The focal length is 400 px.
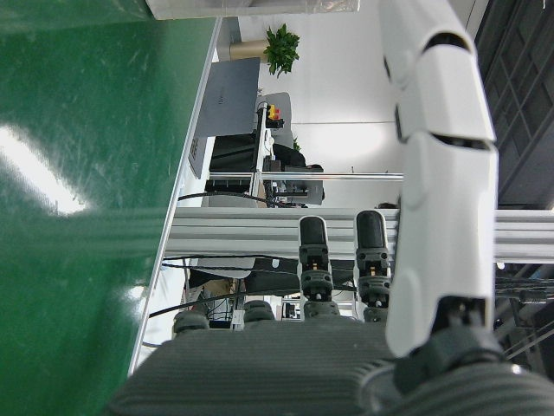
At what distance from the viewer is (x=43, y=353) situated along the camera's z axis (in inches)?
7.90

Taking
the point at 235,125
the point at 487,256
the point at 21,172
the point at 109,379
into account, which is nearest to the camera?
the point at 487,256

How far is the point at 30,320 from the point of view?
0.19 metres

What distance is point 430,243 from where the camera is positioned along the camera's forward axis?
89 mm

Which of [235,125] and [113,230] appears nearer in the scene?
[113,230]

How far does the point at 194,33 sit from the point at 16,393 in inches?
15.40

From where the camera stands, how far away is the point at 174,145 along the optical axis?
39.1 centimetres

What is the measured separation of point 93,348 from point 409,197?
0.742ft

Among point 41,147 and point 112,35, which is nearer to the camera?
point 41,147

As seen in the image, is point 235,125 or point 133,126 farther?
point 235,125

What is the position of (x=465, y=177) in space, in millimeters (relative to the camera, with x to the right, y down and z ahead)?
(42, -8, 90)

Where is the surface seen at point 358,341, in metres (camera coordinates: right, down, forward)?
(0.022, 0.035, 0.109)

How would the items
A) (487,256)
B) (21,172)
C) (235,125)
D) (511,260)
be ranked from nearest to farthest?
(487,256) → (21,172) → (511,260) → (235,125)

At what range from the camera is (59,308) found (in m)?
0.21

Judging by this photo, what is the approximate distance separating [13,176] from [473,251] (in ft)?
0.62

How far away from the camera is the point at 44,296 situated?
0.20 m

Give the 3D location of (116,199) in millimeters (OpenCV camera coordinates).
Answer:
(-111, -8, 275)

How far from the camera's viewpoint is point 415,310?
0.09m

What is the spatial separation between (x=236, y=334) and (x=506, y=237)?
1.540 feet

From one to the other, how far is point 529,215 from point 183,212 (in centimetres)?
44.1

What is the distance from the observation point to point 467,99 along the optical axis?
0.314 ft

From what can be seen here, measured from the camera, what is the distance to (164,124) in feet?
1.20

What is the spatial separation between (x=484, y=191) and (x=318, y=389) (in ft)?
0.19
